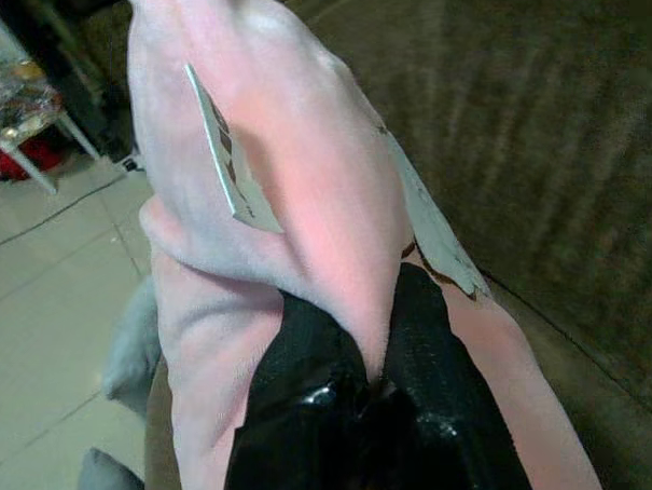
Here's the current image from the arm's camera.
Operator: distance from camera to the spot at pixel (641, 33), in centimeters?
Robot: 33 cm
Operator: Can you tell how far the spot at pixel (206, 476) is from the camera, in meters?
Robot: 0.11 m
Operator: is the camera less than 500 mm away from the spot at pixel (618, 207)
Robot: yes
